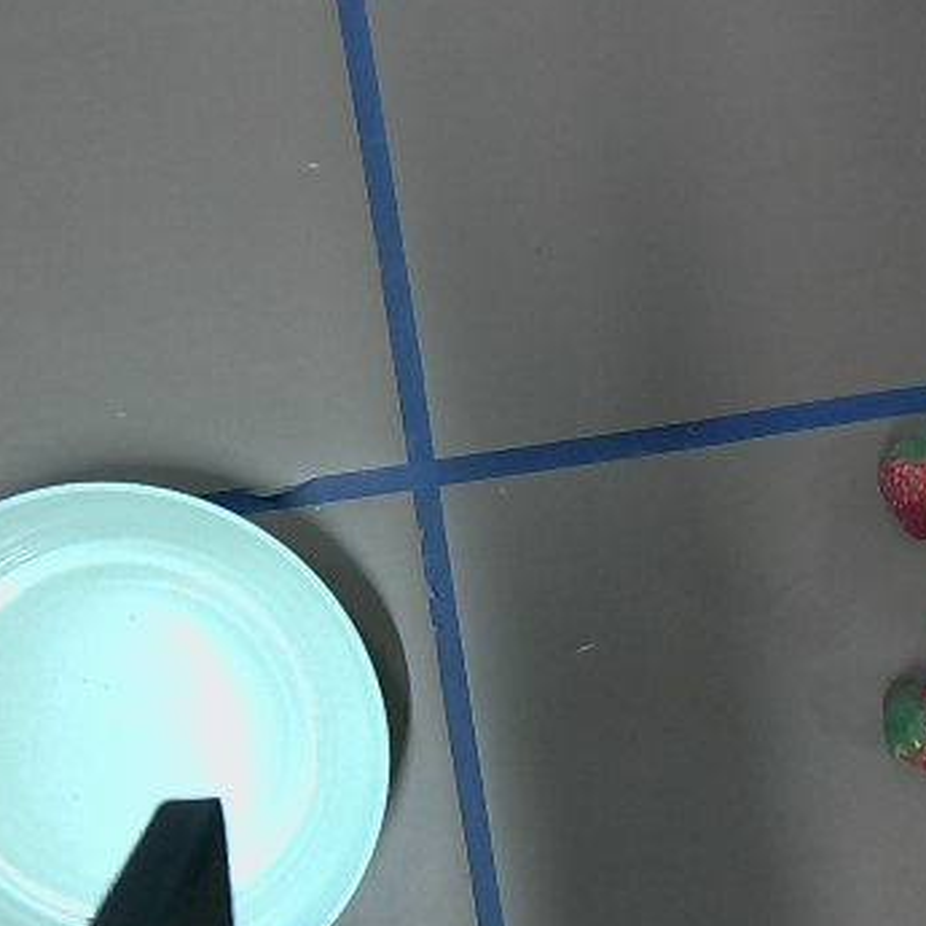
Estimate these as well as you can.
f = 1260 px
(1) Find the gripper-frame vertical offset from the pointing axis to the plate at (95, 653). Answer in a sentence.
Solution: The up/down move of the end effector in its own frame that lines it up with the plate at (95, 653) is 6.7 centimetres down.
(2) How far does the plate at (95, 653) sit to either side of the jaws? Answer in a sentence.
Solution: Centering the tool tip on the plate at (95, 653) calls for a sideways translation of 16.6 centimetres left.
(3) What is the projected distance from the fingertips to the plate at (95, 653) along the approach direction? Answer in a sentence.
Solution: The forward offset of the plate at (95, 653) from the gripper's fingertips along the tool axis is 27.5 centimetres.
